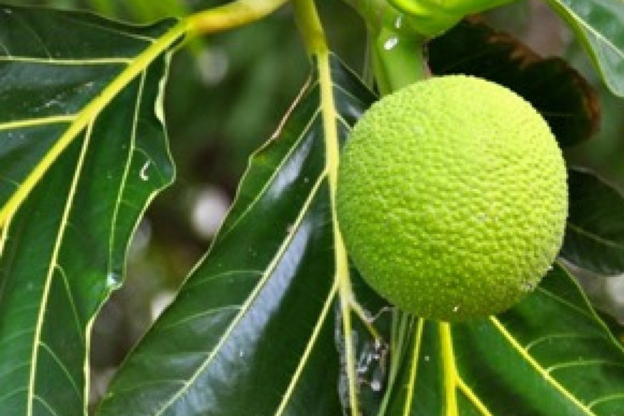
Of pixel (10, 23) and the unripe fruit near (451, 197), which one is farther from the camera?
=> pixel (10, 23)
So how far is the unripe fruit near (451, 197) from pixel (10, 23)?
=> about 0.283 metres
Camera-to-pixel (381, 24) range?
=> about 0.991 metres
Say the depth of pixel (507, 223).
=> about 0.872 metres
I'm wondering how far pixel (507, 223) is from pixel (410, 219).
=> about 0.038 metres
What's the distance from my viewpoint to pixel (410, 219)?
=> about 0.872 metres
